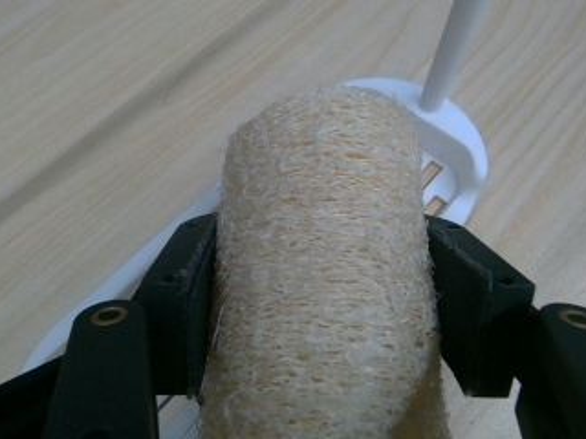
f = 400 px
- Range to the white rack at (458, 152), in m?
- about 0.134 meters
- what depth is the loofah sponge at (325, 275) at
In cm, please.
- about 6.0 centimeters
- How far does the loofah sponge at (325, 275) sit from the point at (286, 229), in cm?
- about 1.0 centimeters
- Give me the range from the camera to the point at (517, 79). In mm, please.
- about 163 millimeters
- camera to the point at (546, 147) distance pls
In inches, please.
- about 5.9 inches
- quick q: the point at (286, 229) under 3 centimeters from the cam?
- no
